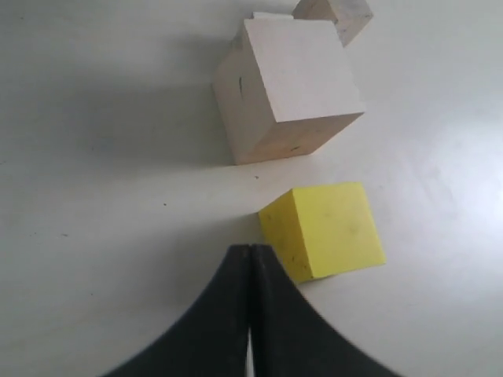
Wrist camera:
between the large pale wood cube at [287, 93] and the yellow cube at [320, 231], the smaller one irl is the yellow cube.
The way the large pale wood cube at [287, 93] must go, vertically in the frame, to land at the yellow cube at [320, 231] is down.
